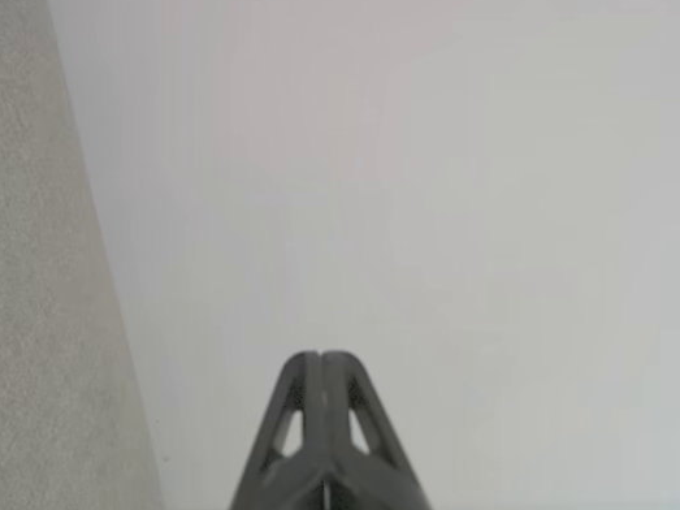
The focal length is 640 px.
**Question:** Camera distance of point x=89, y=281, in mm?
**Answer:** Estimated at 382 millimeters.

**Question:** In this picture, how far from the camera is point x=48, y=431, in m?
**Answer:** Depth: 0.313 meters.

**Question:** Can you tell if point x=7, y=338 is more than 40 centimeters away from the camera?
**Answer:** no

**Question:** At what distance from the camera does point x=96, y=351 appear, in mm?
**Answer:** I'd say 389 millimeters.

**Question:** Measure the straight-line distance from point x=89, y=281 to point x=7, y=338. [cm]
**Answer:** It comes to 10.7 centimeters.

